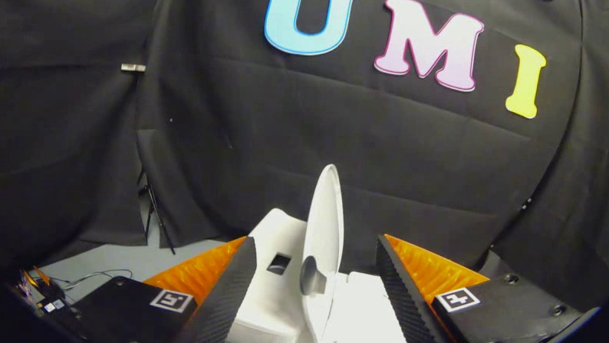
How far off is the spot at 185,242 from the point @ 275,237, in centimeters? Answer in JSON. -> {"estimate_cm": 91.2}
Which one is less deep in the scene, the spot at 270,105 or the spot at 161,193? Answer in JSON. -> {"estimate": "spot at 270,105"}
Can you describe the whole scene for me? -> Two gripper fingers with orange parts and black-and-white square markers reach in from the bottom of the view. Between them is a smooth white object with a tall, thin upright piece. Behind it hangs a dark cloth with colourful letters on it, and some grey floor and loose wires show at the left.
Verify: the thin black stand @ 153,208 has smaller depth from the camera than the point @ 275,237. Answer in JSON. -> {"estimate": false}
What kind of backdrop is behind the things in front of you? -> A black cloth curtain
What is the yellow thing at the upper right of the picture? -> A cut-out letter I
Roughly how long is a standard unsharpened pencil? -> About 19 centimetres
